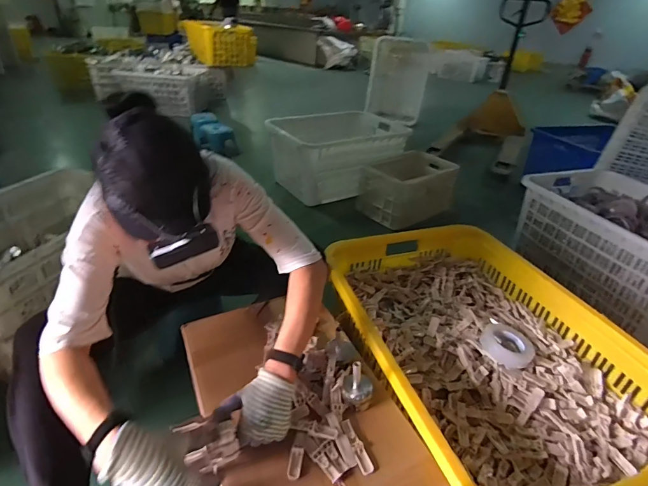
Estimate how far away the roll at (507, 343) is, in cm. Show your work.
Opposite edges: (482, 330), (530, 362)
Real span: about 15.8 cm
Span in the image = sqrt((530 - 482)^2 + (362 - 330)^2) = 58 px
Focal length: about 370 px
Distance from the camera = focal length * real span / span in the image = 370 * 15.8 / 58 = 100.8 cm
